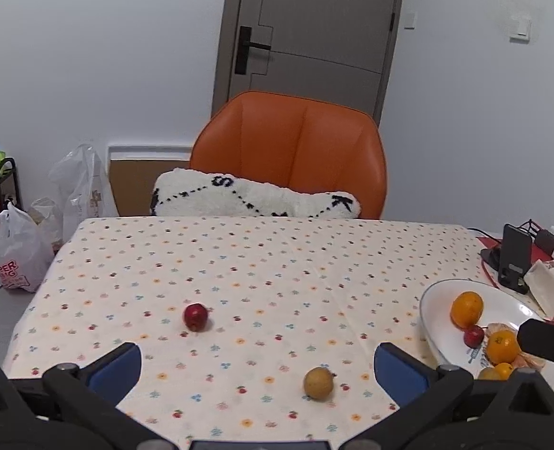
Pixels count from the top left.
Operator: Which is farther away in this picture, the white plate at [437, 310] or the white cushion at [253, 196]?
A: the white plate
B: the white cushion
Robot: B
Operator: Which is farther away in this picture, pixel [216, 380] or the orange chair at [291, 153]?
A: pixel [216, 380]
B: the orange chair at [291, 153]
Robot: B
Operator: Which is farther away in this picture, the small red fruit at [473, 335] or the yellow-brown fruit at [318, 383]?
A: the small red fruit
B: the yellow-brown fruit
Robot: A
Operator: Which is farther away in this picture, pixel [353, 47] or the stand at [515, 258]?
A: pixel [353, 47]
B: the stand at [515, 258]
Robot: A
